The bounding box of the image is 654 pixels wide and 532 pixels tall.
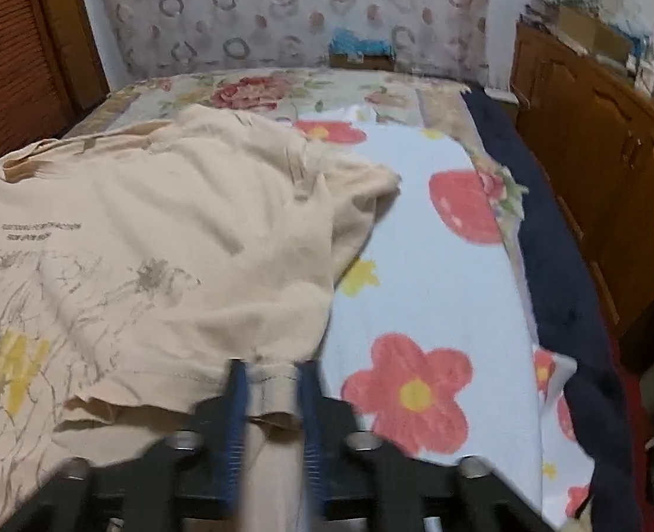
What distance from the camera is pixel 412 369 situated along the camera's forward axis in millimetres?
165

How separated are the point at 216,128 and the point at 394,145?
15.2 cm

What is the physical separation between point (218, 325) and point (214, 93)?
3.793ft

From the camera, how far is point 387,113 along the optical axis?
0.963 meters

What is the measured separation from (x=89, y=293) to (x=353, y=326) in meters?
0.151

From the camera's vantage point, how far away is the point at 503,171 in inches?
30.07

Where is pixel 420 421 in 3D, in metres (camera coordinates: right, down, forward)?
(0.043, 0.067, 0.149)

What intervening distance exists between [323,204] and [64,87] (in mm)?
1383

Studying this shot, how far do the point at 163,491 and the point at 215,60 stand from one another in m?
2.180

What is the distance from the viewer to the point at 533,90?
144.3 centimetres

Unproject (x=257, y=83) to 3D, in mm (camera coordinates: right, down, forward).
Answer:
(-221, -634, 1151)

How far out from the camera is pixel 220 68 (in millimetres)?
1819

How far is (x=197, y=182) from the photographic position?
0.251 metres

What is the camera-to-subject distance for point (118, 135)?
30.5 centimetres

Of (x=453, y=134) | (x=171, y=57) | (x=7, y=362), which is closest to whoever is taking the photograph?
(x=7, y=362)

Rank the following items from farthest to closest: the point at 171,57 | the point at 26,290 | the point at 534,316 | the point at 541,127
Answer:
1. the point at 171,57
2. the point at 541,127
3. the point at 534,316
4. the point at 26,290

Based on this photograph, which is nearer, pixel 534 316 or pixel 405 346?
pixel 405 346

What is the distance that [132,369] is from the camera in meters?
0.138

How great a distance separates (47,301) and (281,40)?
1.945m

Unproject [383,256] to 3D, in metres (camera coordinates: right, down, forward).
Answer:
(0.032, -0.005, 0.210)

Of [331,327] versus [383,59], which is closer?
[331,327]

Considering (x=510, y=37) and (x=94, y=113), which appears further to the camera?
(x=510, y=37)

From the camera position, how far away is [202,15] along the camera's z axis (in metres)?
1.579
